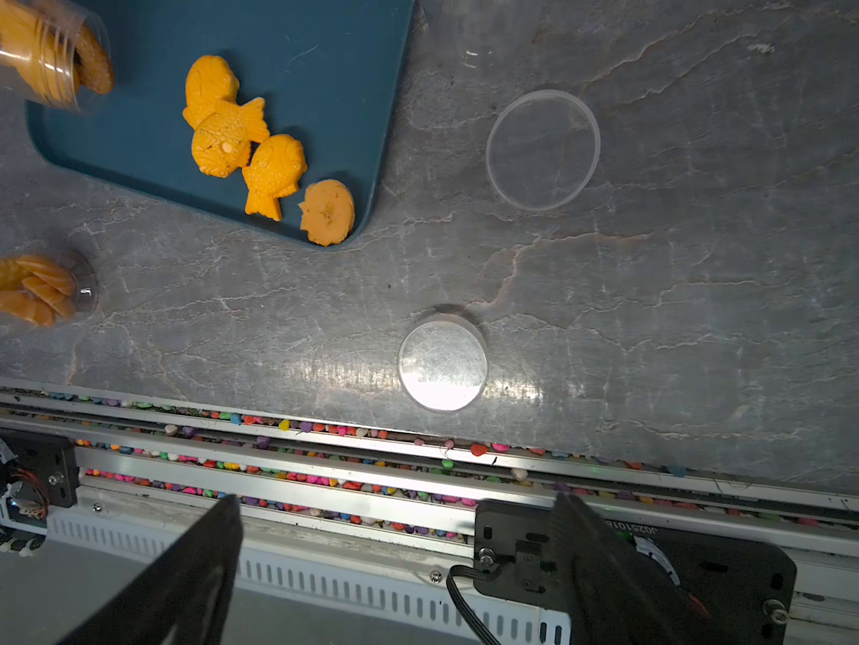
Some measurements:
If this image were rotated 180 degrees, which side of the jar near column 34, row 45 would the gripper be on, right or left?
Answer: left
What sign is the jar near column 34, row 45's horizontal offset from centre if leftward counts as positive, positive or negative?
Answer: positive
